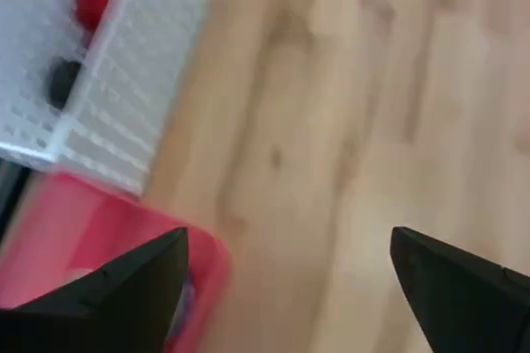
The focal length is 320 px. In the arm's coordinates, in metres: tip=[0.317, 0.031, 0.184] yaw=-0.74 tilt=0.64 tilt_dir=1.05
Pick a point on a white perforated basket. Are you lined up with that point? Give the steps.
White perforated basket: at (11, 36)
Where the gripper would land, going straight down: (310, 260)
Error right in the image ≈ -0.276 m
Error up in the image ≈ 0.211 m
Image right, in the arm's axes = (cos(yaw), sin(yaw)) = (cos(-0.74), sin(-0.74)) = (0.738, -0.674)
Image up, in the arm's axes = (-sin(yaw), cos(yaw)) = (0.674, 0.738)
Move = error right · image right + error up · image up = -0.276 · (0.738, -0.674) + 0.211 · (0.674, 0.738) = (-0.061, 0.342) m
Target = tip + move = (0.317, 0.031) + (-0.061, 0.342) = (0.256, 0.373) m
Distance to move = √((-0.061)² + 0.342²) = 0.347 m
Lined up (within 0.02 m)? 0.347 ≥ 0.02, so no
